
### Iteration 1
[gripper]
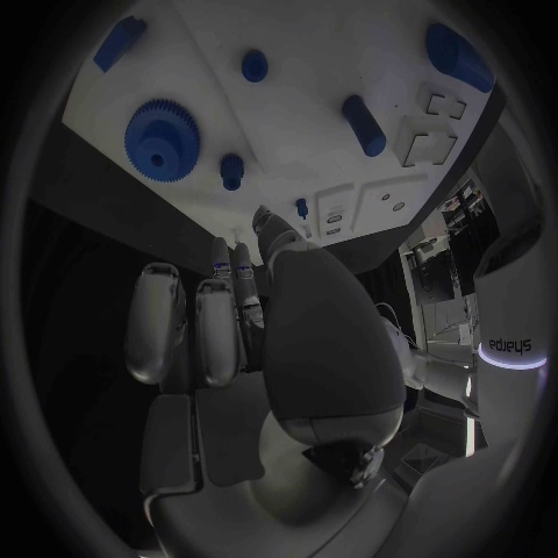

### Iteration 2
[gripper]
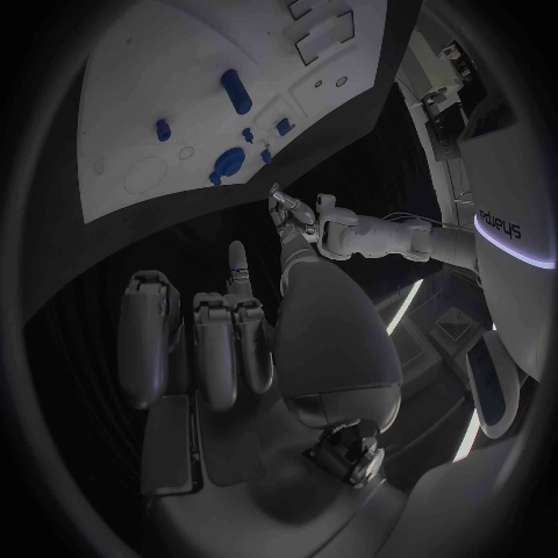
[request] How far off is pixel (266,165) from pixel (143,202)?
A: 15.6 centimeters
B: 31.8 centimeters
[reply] B
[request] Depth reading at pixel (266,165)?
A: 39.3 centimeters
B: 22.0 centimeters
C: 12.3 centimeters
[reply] A
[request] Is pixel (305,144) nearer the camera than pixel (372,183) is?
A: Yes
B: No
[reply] A
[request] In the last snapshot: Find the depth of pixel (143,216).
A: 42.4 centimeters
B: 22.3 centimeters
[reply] B
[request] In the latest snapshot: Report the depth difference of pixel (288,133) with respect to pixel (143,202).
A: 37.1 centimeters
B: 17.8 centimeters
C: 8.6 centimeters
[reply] C
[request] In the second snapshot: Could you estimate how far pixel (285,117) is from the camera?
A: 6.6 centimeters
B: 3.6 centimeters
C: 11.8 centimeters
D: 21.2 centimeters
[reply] D
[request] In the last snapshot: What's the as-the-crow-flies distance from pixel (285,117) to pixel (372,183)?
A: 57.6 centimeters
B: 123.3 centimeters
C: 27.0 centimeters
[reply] B
